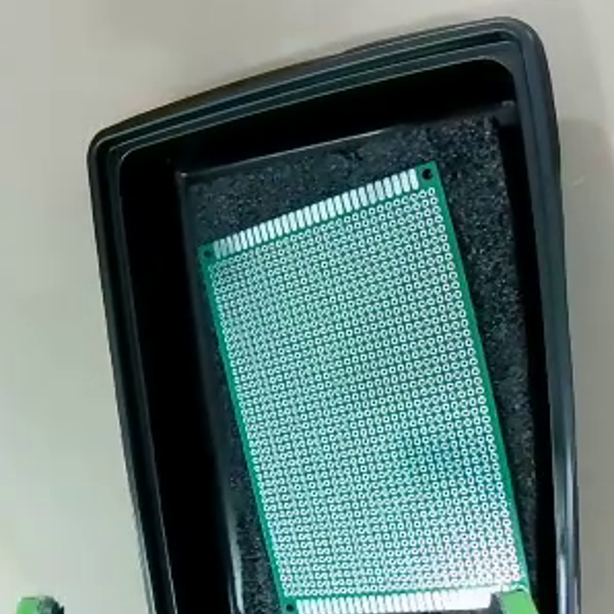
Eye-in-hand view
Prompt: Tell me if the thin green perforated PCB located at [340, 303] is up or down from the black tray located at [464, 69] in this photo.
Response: Down

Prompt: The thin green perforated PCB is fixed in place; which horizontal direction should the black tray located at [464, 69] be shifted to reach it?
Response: Left

